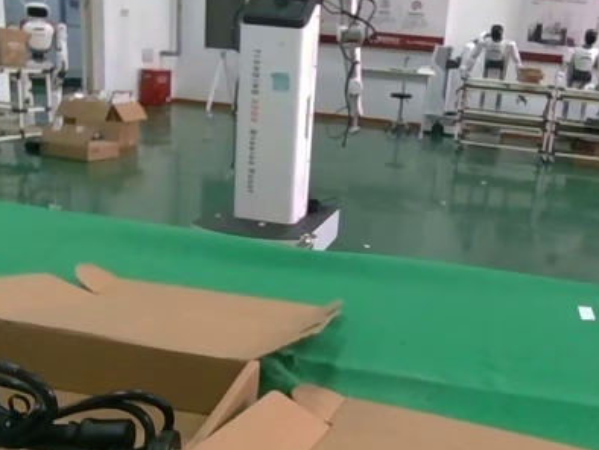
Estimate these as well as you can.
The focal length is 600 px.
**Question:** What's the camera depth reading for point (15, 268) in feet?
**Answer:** 2.4 ft

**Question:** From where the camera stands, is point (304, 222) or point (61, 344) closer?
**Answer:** Point (61, 344)

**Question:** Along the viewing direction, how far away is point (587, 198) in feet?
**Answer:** 14.7 ft

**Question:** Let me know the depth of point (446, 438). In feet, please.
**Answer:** 1.4 ft

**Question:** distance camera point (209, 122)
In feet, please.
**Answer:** 21.7 ft

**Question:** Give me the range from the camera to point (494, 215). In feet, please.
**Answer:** 12.9 ft

